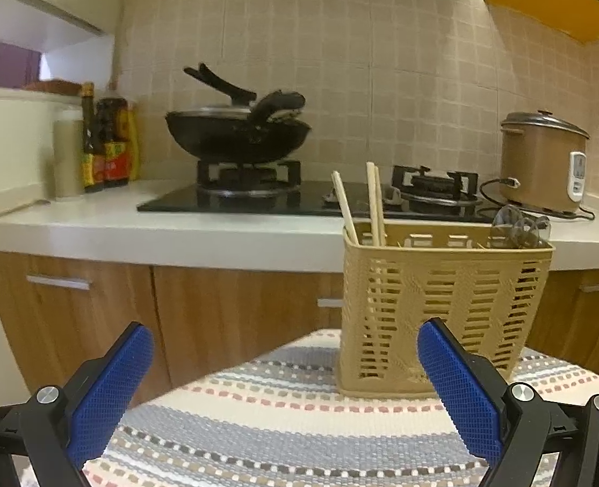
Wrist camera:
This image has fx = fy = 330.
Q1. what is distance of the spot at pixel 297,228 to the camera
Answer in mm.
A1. It's 414 mm away.

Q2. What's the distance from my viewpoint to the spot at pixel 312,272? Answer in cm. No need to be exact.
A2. Around 42 cm.

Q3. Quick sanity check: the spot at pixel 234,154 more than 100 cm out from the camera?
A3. nope

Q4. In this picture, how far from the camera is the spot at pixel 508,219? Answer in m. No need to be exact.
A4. Looks like 0.25 m.

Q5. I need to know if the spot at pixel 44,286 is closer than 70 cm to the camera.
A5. yep

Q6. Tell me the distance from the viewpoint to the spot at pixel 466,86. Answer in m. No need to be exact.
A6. It's about 0.88 m away.

